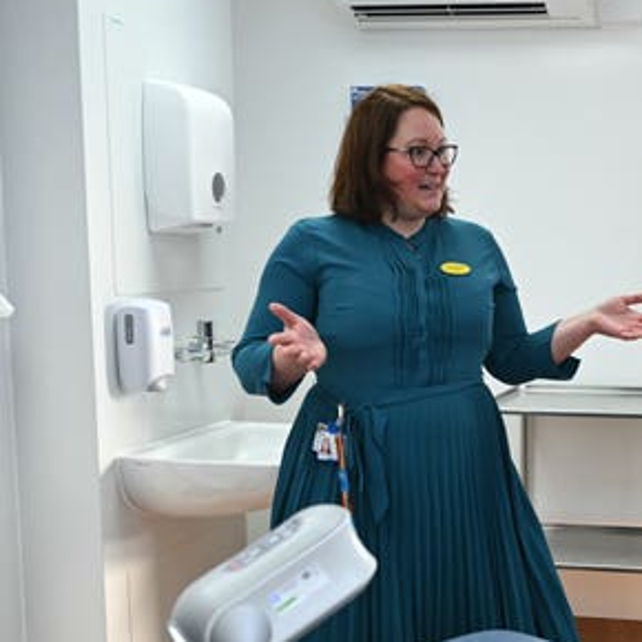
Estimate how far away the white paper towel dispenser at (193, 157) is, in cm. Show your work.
Endpoints: (184, 84), (183, 233)
Physical size ≈ 38.5 cm
Apparent size = √((184 - 183)² + (233 - 84)²) = 149 px
Focal length ≈ 1220 px
Distance from the camera = focal length × physical size / apparent size = 1220 × 38.5 / 149 = 315.2 cm
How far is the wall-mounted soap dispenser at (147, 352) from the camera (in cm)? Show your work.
Endpoints: (139, 297), (146, 392)
Physical size ≈ 23.4 cm
Apparent size = √((146 - 139)² + (392 - 297)²) = 95 px
Distance from the camera = focal length × physical size / apparent size = 1220 × 23.4 / 95 = 300.5 cm
